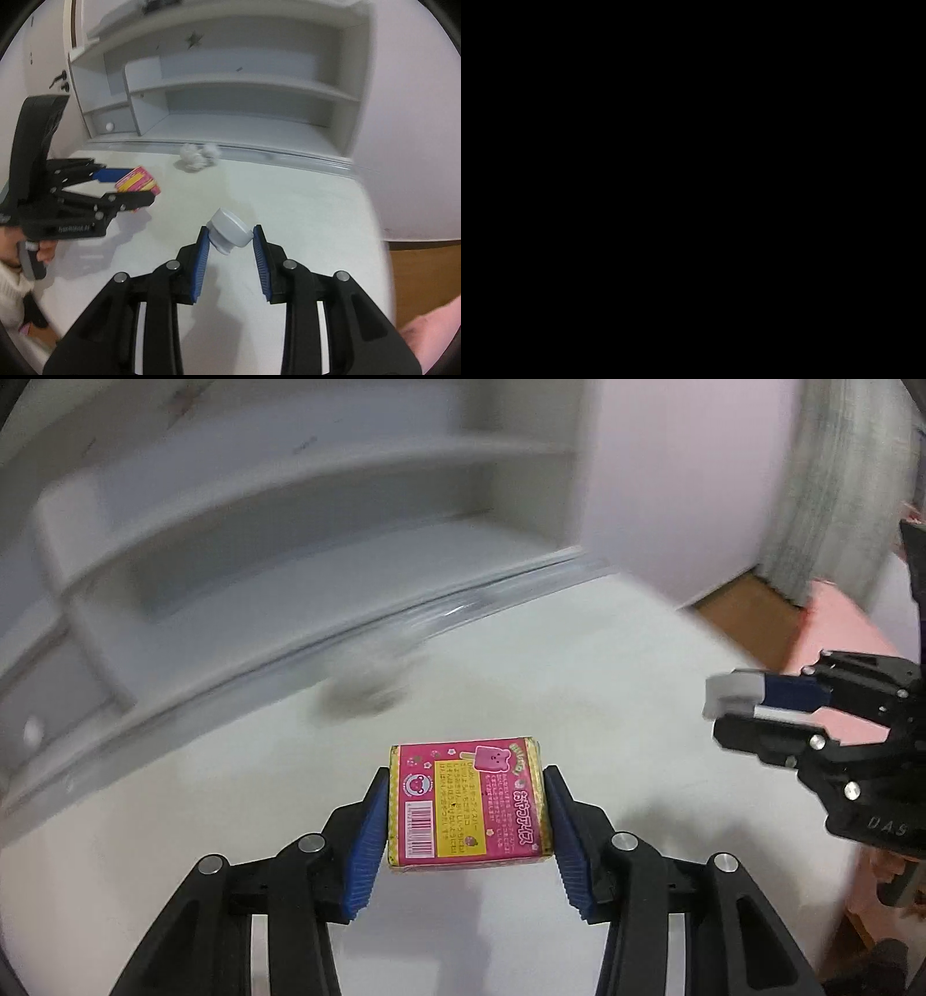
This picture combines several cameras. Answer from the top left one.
The distance from the white cap at 231,235 to the spot at 233,106 is 0.390 m.
The real-world distance between the spot at 283,239 and the spot at 93,125 is approximately 0.608 m.
In terms of distance to the camera, between the white cap at 231,235 and the spot at 283,239 the larger belongs to the spot at 283,239.
Along the camera's viewing axis, the spot at 93,125 is 0.412 m out.
The real-world distance between the spot at 137,204 and the spot at 328,244 is approximately 0.214 m.
The distance from the camera to the spot at 233,106 is 0.417 m.
The distance from the camera to the spot at 328,244 comes out to 0.172 m.
